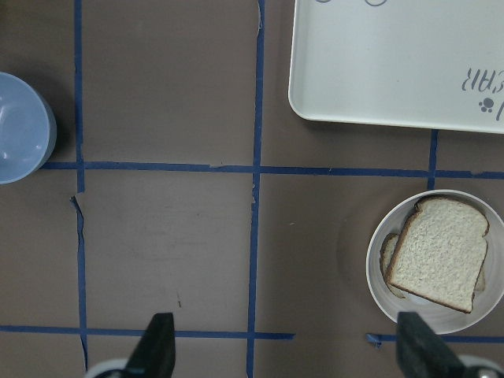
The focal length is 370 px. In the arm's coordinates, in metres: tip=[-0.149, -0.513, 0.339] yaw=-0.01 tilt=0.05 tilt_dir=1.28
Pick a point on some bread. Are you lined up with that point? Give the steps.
Bread: at (438, 257)
Going straight down, the gripper lands at: (262, 215)
Offset right in the image ≈ 0.227 m
Offset up in the image ≈ -0.056 m
Image right, in the arm's axes = (cos(yaw), sin(yaw)) = (cos(-0.01), sin(-0.01)) = (1.000, -0.010)
Image up, in the arm's axes = (-sin(yaw), cos(yaw)) = (0.010, 1.000)
Move = offset right × image right + offset up × image up = 0.227 × (1.000, -0.010) + (-0.056) × (0.010, 1.000) = (0.226, -0.058) m
Goal = tip + move = (-0.149, -0.513) + (0.226, -0.058) = (0.077, -0.571) m
Distance to move = √(0.226² + (-0.058)²) = 0.233 m
Lined up (within 0.02 m)? 0.233 ≥ 0.02, so no
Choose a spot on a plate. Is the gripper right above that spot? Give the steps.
Plate: at (443, 319)
Going straight down, the gripper lands at: (262, 215)
Offset right in the image ≈ 0.252 m
Offset up in the image ≈ -0.150 m
Image right, in the arm's axes = (cos(yaw), sin(yaw)) = (cos(-0.01), sin(-0.01)) = (1.000, -0.010)
Image up, in the arm's axes = (-sin(yaw), cos(yaw)) = (0.010, 1.000)
Move = offset right × image right + offset up × image up = 0.252 × (1.000, -0.010) + (-0.150) × (0.010, 1.000) = (0.251, -0.153) m
Goal = tip + move = (-0.149, -0.513) + (0.251, -0.153) = (0.102, -0.666) m
Distance to move = √(0.251² + (-0.153)²) = 0.294 m
Lined up (within 0.02 m)? 0.294 ≥ 0.02, so no
